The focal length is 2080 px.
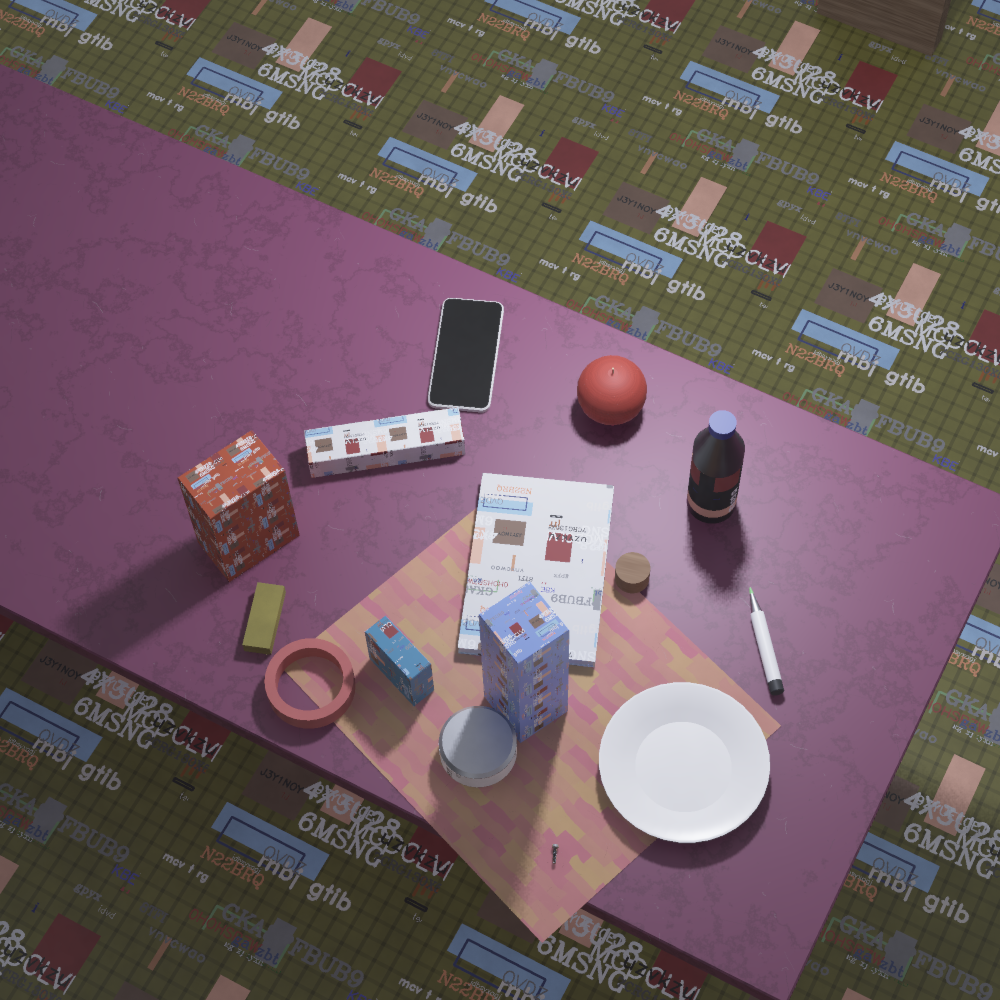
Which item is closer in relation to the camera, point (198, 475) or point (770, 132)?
point (198, 475)

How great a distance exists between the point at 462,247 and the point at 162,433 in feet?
3.50

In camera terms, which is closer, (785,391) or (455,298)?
(455,298)

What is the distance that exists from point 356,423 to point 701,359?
1.02 meters

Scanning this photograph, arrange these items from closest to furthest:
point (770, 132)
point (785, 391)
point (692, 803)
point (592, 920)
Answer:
point (692, 803) → point (592, 920) → point (785, 391) → point (770, 132)

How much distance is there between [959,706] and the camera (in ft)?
9.96

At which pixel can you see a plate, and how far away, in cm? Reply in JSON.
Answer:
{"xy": [684, 762], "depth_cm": 227.4}

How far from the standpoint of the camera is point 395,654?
2267 mm

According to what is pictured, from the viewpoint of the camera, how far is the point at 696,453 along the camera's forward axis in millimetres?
2315

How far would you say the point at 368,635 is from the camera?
7.477 feet

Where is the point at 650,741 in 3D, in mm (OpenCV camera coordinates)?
(166, 266, 2286)

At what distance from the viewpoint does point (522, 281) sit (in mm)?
3411

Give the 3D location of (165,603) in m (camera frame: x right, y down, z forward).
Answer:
(-0.384, 0.119, 2.384)

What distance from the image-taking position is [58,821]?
2.98m

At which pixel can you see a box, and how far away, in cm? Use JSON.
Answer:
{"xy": [239, 505], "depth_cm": 227.8}

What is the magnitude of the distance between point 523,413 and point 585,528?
181 mm

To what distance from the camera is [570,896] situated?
2.21 meters

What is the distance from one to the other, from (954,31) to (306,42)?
44.86 inches

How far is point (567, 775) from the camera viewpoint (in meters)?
2.27
